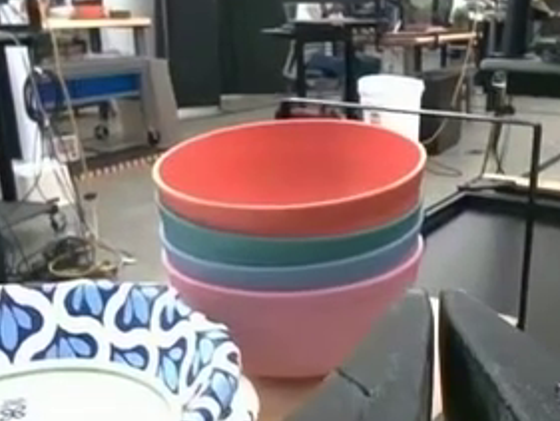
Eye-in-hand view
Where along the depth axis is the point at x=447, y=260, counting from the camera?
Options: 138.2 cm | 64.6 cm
64.6 cm
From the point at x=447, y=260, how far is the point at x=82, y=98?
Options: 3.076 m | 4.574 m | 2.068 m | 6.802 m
4.574 m
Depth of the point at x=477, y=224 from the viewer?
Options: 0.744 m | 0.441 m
0.744 m
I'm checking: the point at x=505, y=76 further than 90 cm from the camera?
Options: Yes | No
Yes
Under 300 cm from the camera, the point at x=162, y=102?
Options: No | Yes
No
